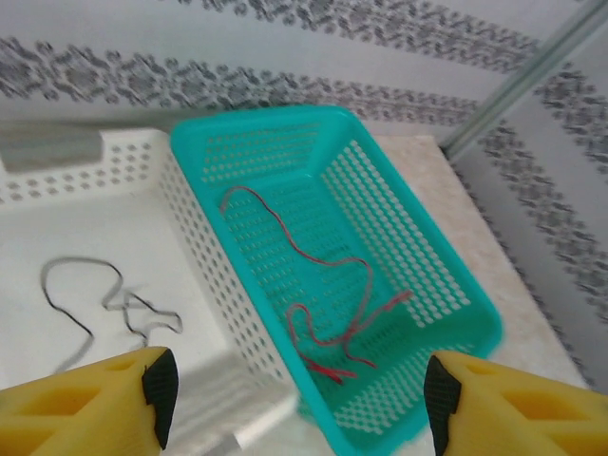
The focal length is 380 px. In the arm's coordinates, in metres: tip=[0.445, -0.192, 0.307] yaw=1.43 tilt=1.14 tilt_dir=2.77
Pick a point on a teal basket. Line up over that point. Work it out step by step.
Teal basket: pixel (247, 275)
Where the gripper would land: below the picture
Gap right in the picture ≈ 0.039 m
Gap up in the picture ≈ 0.126 m
Picture right, in the arm's axes = (cos(yaw), sin(yaw)) = (cos(1.43), sin(1.43)) = (0.140, 0.990)
Picture up, in the arm's axes = (-sin(yaw), cos(yaw)) = (-0.990, 0.140)
Move = gap right * picture right + gap up * picture up = 0.039 * (0.140, 0.990) + 0.126 * (-0.990, 0.140) = (-0.119, 0.056) m
Goal = tip + move = (0.445, -0.192) + (-0.119, 0.056) = (0.326, -0.136) m
Length of the move = sqrt((-0.119)^2 + 0.056^2) = 0.132 m
Lined up already (within 0.02 m)? 0.132 >= 0.02, so no
